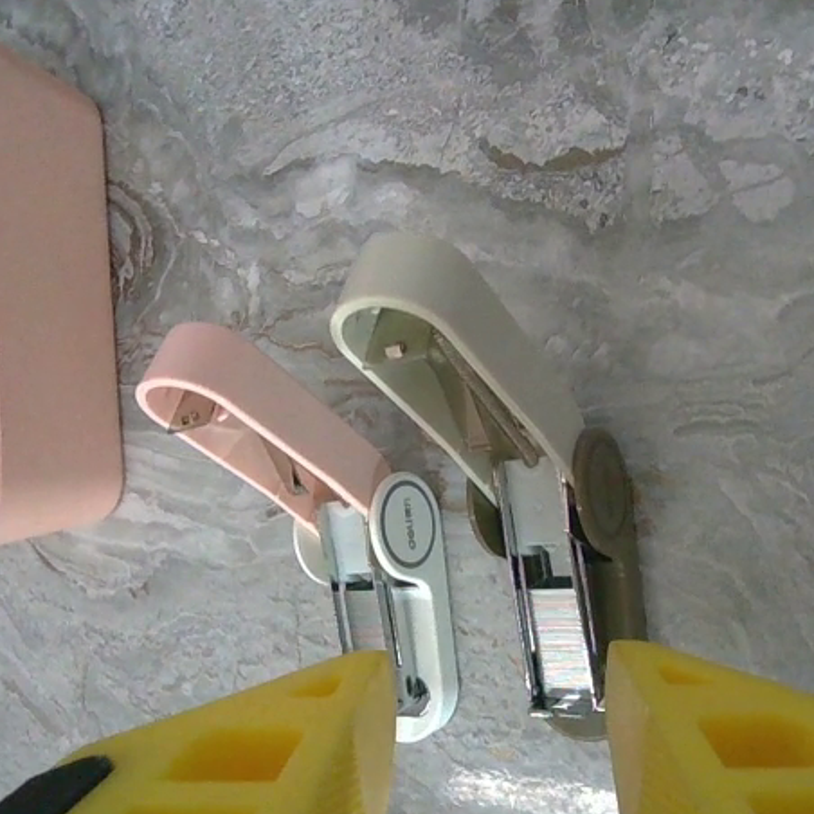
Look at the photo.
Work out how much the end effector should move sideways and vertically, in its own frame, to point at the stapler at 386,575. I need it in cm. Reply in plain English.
In the end effector's frame, pointing the fingers straight at the stapler at 386,575 calls for a shift of 2.6 cm left and 3.4 cm down.
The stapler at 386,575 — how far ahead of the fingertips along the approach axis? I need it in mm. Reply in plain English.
In the pointing direction, the distance still to close between the jaws and the stapler at 386,575 is 65 mm.
